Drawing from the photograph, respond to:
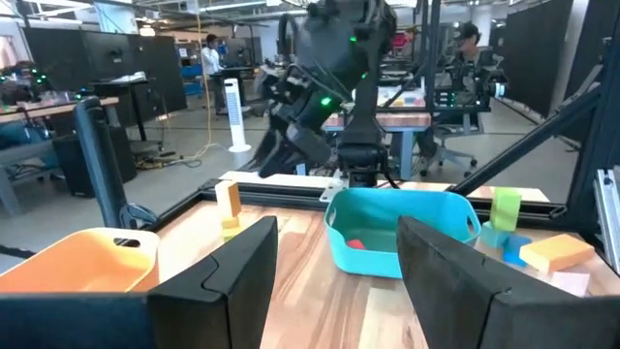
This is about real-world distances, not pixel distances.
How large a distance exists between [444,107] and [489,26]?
359.0cm

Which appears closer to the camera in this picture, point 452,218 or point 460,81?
point 452,218

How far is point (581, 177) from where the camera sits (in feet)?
1.592

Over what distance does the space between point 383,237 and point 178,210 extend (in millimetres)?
420

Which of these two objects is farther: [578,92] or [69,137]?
[69,137]

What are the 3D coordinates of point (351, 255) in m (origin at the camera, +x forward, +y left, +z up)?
(0.426, -0.053, -0.106)

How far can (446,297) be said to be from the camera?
0.076 meters

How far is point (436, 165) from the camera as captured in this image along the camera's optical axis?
125.21 inches

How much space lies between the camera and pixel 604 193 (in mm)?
459

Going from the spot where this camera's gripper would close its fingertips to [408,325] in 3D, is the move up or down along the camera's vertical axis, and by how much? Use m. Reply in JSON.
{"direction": "down", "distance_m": 0.152}

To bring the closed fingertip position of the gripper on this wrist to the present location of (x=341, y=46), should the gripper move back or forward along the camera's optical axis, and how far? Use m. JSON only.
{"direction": "forward", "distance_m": 0.219}

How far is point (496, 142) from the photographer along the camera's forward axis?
11.620 feet

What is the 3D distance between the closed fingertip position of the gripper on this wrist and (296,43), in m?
0.294

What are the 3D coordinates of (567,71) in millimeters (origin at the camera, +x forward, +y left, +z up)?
(3369, -2769, 1147)

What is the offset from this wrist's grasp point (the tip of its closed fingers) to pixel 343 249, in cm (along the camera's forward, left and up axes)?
(31.8, -3.3, -8.0)

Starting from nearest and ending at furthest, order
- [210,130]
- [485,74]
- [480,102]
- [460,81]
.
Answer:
[485,74] < [480,102] < [460,81] < [210,130]

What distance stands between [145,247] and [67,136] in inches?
127.31

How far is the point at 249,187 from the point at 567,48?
4147 mm

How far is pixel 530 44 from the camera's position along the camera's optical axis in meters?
3.790

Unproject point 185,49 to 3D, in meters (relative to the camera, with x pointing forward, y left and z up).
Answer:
(4.676, 1.896, 1.904)

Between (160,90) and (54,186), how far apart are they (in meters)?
1.685

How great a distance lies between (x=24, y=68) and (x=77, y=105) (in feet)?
7.062

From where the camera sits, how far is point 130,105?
3751mm

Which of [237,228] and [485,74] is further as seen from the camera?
[485,74]

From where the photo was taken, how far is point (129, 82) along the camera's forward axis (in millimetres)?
3515

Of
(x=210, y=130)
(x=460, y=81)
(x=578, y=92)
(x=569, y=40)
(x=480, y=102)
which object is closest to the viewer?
(x=578, y=92)

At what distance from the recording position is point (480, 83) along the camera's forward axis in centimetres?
148.2
